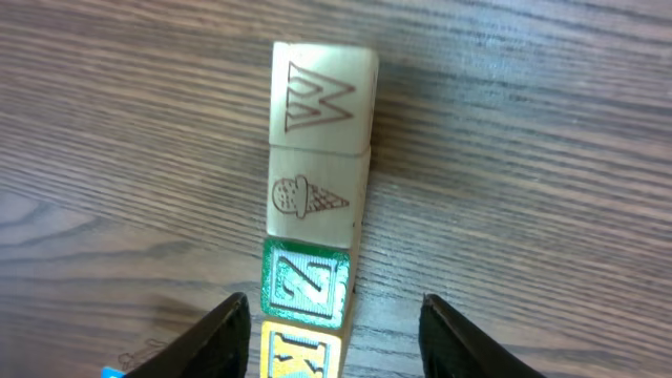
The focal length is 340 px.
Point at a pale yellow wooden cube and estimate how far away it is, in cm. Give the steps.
Pixel: (326, 75)
Edges: (318, 149), (326, 45)
Size in the image = √((326 - 318)² + (149 - 45)²) = 104 px
True size ≈ 2.9 cm
Distance = focal length × true size / size in the image = 340 × 2.9 / 104 = 9.5 cm
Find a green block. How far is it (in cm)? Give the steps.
Pixel: (307, 269)
Edges: (263, 276), (347, 290)
Size in the image = √((347 - 263)² + (290 - 276)²) = 85 px
True size ≈ 2.9 cm
Distance = focal length × true size / size in the image = 340 × 2.9 / 85 = 11.6 cm
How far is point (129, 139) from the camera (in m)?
0.150
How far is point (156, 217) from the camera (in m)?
0.157
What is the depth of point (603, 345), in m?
0.129
